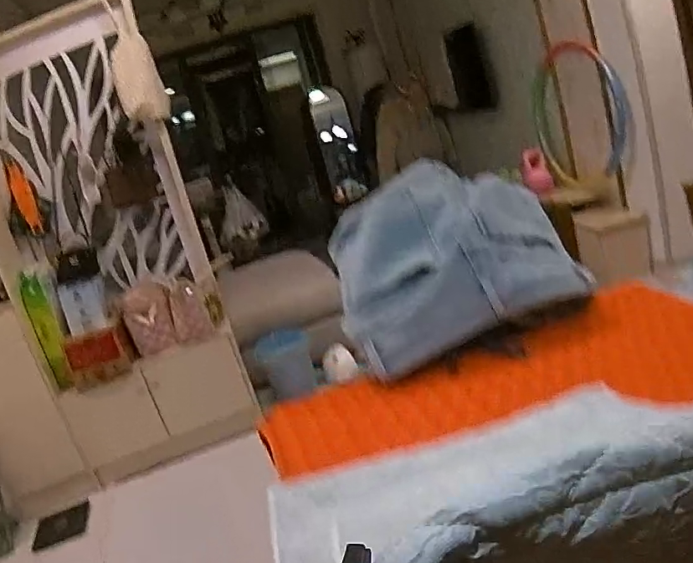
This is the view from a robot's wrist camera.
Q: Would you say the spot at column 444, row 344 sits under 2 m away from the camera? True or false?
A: true
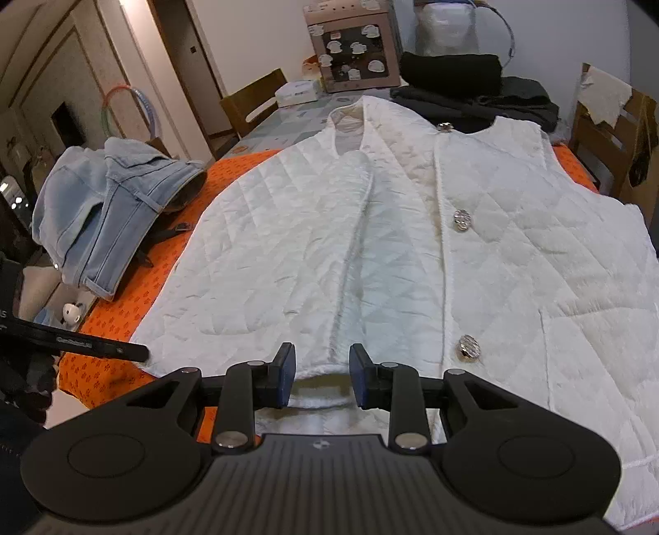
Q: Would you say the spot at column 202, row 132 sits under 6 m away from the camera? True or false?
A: true
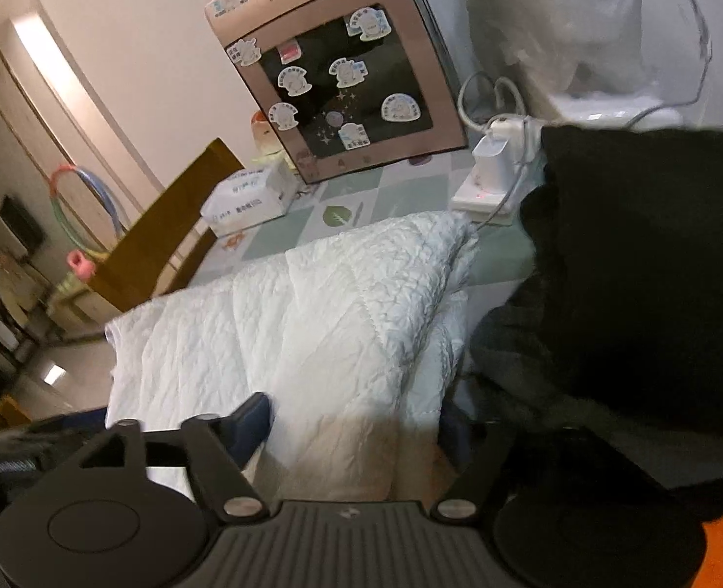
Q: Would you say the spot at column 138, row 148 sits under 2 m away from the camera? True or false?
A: true
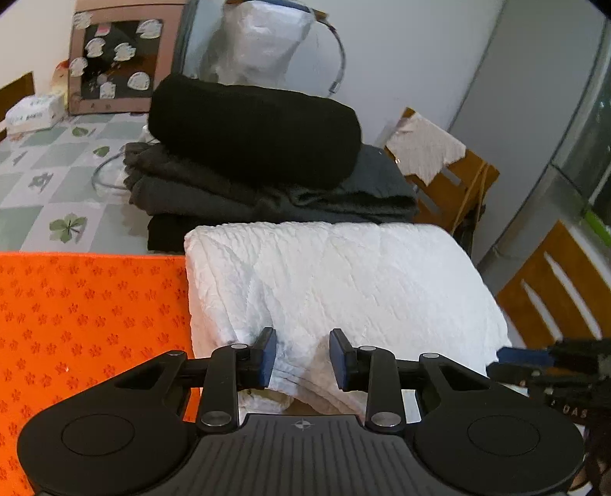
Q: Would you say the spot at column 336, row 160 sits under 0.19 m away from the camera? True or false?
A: false
